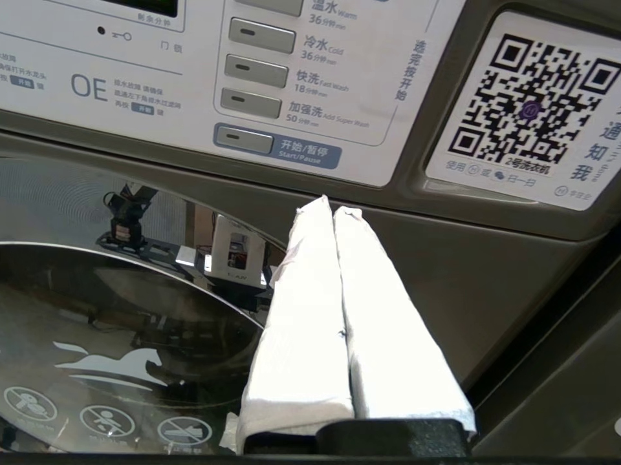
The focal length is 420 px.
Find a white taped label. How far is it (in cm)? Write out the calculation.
Position in the image: (570, 92)
Edge pixels: (541, 202), (586, 32)
Size in the image = √((586 - 541)² + (202 - 32)²) = 176 px
Physical size ≈ 8.8 cm
Distance = focal length · physical size / size in the image = 420 · 8.8 / 176 = 21.0 cm
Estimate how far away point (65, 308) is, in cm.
33.2
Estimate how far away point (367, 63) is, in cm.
18.6
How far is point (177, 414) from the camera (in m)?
0.421
